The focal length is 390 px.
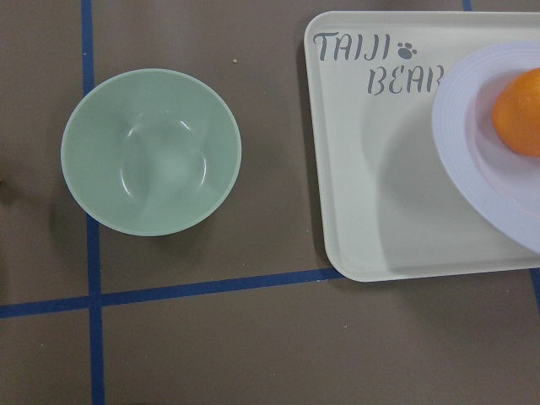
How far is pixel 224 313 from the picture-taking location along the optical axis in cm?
33.4

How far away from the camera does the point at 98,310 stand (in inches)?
12.78

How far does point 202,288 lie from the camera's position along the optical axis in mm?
336

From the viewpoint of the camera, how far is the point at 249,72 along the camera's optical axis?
37.9 cm

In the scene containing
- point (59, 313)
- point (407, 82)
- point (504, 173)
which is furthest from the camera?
point (407, 82)

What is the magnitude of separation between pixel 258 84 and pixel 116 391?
0.296 metres

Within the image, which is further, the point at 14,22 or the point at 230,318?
the point at 14,22

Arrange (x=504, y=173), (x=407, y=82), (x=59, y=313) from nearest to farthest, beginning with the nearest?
(x=59, y=313) → (x=504, y=173) → (x=407, y=82)

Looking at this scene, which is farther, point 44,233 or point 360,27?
point 360,27

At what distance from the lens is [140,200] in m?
0.334

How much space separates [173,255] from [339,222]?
15.0cm

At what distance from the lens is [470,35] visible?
0.410 meters

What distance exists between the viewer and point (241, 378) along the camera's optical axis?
32.6cm

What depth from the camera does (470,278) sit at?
0.361 metres

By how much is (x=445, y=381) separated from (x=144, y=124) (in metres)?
0.345

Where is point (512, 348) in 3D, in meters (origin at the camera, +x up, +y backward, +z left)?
(-0.130, -0.352, -0.219)

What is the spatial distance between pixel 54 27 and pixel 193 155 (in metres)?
0.186

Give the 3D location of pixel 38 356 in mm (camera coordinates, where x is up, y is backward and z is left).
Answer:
(-122, -313, 186)

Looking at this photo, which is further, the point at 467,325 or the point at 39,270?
the point at 467,325

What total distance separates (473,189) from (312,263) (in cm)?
14.8

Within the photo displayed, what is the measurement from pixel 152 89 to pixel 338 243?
0.676 ft

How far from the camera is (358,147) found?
373 mm

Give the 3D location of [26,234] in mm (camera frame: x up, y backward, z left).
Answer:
(-25, -331, 206)
